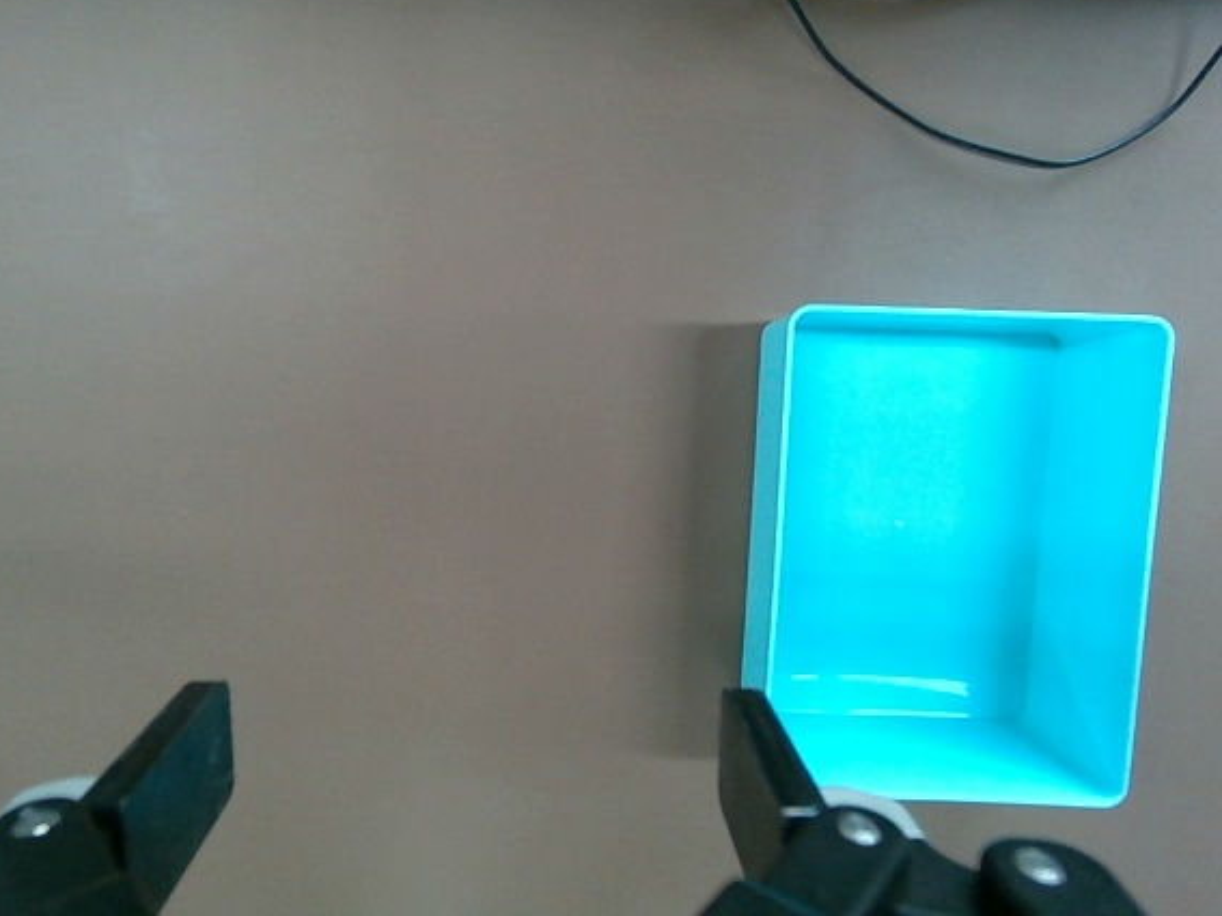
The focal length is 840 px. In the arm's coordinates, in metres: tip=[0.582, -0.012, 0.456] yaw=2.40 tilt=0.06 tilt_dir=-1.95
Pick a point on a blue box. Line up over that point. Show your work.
Blue box: at (768, 531)
Where the gripper would land: (530, 444)
Gap right in the image ~ 0.163 m
Gap up in the image ~ -0.055 m
Image right, in the arm's axes = (cos(yaw), sin(yaw)) = (cos(2.40), sin(2.40)) = (-0.737, 0.675)
Image up, in the arm's axes = (-sin(yaw), cos(yaw)) = (-0.675, -0.737)
Move = gap right * image right + gap up * image up = 0.163 * (-0.737, 0.675) + (-0.055) * (-0.675, -0.737) = (-0.083, 0.151) m
Target = tip + move = (0.582, -0.012) + (-0.083, 0.151) = (0.499, 0.139) m
Length of the move = sqrt((-0.083)**2 + 0.151**2) = 0.172 m
Lined up before moving (within 0.02 m)? 0.172 >= 0.02, so no
